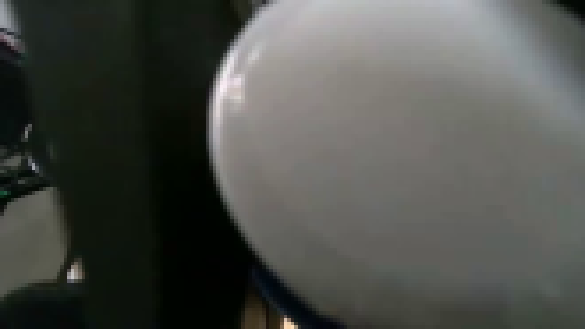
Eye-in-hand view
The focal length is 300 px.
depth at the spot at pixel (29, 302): 3.5 centimetres
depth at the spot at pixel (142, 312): 3.5 centimetres
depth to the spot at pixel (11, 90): 42.5 centimetres
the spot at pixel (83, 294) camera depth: 3.5 centimetres
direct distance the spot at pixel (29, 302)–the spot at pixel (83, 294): 0.6 centimetres
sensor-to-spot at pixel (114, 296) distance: 3.5 centimetres
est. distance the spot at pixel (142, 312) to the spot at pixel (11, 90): 57.1 centimetres
